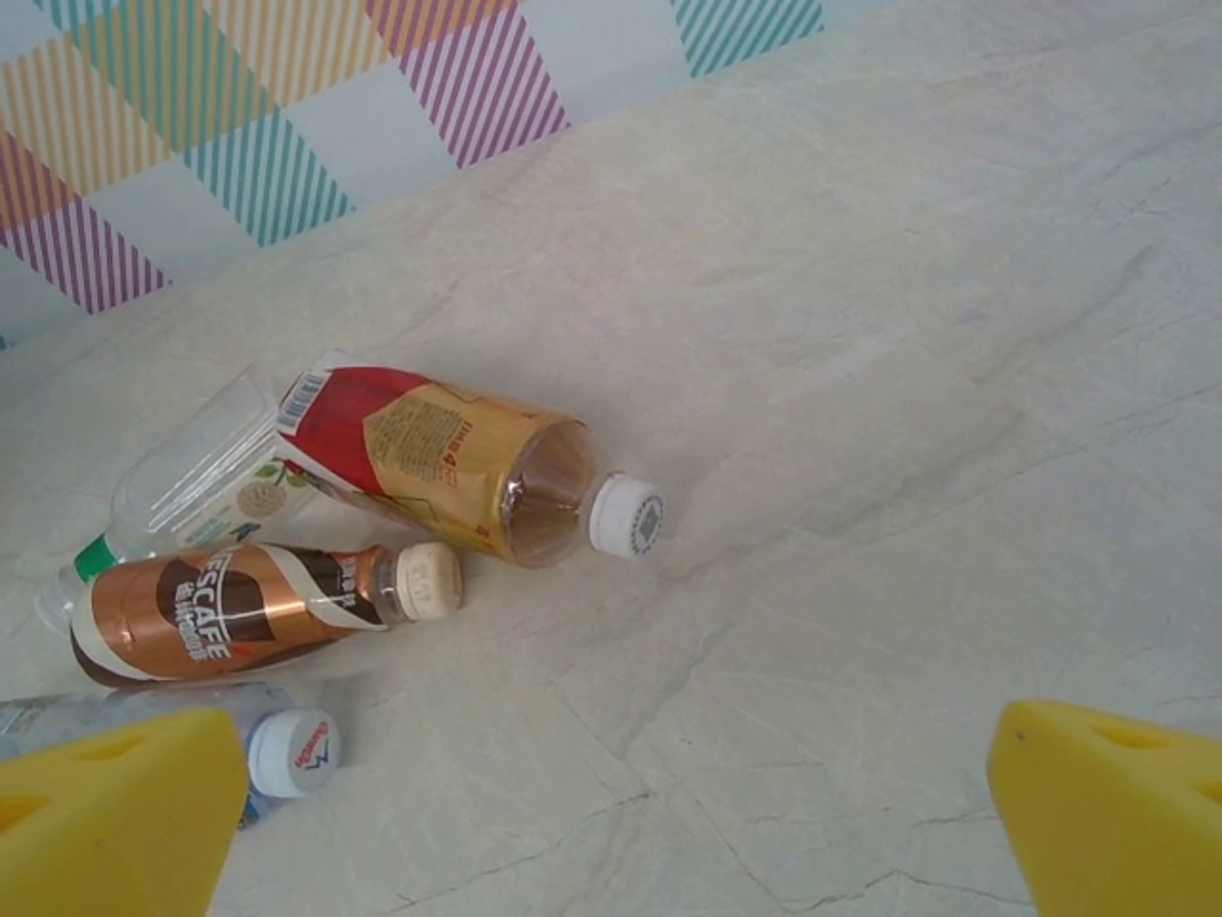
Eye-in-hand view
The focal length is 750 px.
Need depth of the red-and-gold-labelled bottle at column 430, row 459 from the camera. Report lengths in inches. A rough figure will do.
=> 12 in
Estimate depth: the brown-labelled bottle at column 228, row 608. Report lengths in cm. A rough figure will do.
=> 31 cm
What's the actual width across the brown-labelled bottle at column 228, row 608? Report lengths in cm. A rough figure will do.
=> 5 cm
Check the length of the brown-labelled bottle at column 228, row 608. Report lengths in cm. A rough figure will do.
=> 17 cm
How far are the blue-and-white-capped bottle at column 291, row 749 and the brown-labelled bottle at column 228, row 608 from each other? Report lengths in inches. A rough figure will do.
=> 3 in
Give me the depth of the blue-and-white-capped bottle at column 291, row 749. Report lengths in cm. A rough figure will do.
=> 27 cm
